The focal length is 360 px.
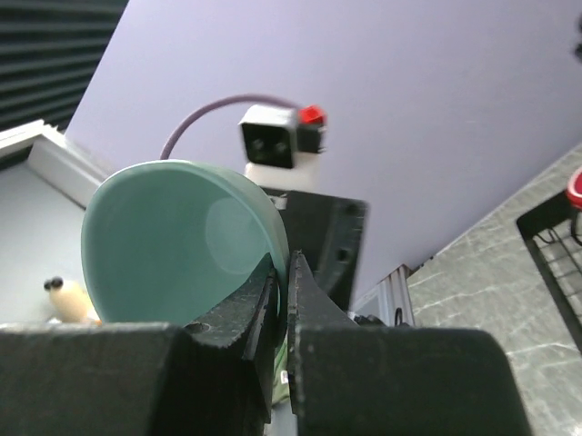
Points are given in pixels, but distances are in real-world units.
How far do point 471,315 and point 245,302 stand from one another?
658 mm

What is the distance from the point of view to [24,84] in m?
2.480

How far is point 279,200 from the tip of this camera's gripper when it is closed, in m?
0.120

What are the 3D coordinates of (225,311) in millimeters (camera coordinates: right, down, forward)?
(-17, 23, 85)

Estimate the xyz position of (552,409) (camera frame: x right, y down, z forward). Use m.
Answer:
(0.317, 0.240, 0.441)

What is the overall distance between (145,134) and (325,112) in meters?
0.434

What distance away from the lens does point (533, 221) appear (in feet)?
1.897

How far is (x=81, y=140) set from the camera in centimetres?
89.1

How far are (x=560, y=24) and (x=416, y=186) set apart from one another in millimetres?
386

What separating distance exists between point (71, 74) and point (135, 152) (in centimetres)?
266.9

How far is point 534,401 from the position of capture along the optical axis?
46.2cm

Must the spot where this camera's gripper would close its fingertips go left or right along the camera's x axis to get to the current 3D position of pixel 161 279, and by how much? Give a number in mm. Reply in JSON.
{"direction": "left", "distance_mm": 60}

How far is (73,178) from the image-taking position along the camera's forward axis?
10.402 ft

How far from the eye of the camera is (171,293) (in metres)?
0.173

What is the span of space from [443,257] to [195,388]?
33.46 inches

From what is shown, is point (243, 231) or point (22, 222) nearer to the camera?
point (243, 231)

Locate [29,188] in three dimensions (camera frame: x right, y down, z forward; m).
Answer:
(-2.317, -0.245, 3.050)

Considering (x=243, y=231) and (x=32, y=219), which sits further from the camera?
(x=32, y=219)

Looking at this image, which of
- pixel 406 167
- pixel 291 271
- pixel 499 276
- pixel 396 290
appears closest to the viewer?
pixel 291 271

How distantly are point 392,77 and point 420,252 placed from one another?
16.94 inches

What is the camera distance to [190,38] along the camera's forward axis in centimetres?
73.6

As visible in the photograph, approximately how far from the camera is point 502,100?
0.705 meters

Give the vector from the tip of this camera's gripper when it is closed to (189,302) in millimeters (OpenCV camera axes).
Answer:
(-48, 24, 27)

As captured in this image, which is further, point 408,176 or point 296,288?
point 408,176

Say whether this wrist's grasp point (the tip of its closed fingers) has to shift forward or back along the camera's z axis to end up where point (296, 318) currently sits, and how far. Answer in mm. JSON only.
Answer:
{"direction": "back", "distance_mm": 69}

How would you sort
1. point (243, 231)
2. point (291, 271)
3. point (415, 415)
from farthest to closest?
point (243, 231)
point (291, 271)
point (415, 415)

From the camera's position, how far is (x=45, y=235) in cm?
285.8
